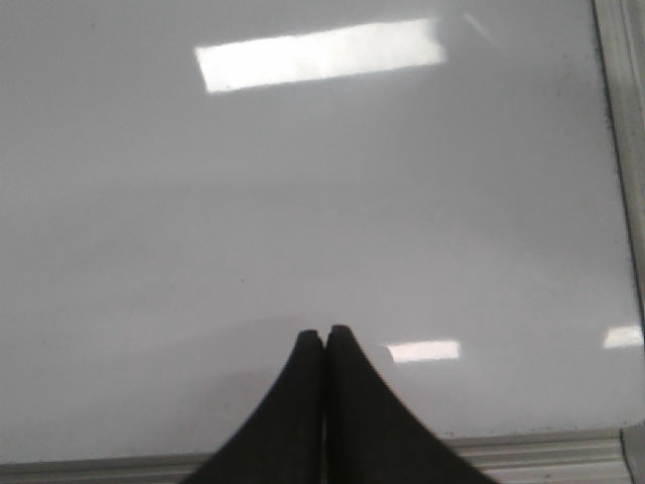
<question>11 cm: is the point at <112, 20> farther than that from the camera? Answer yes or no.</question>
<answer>yes</answer>
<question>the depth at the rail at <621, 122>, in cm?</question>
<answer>18.7 cm</answer>
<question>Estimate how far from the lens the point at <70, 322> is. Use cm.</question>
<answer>18.8 cm</answer>
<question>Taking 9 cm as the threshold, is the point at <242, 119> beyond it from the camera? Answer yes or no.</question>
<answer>yes</answer>
